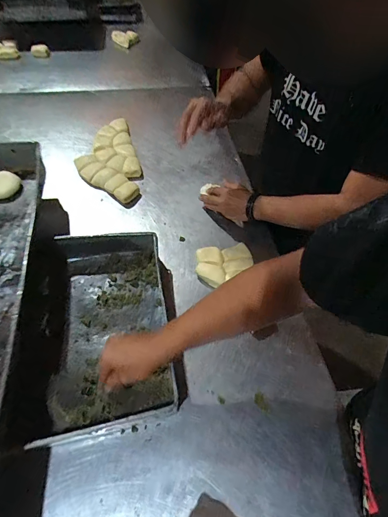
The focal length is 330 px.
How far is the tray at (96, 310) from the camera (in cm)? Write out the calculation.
Edges: (104, 234), (104, 435)
Real size ≈ 37.1 cm
Size in pixels = 435 - 234 = 201 px
Depth = focal length × real size / size in pixels = 330 × 37.1 / 201 = 60.9 cm
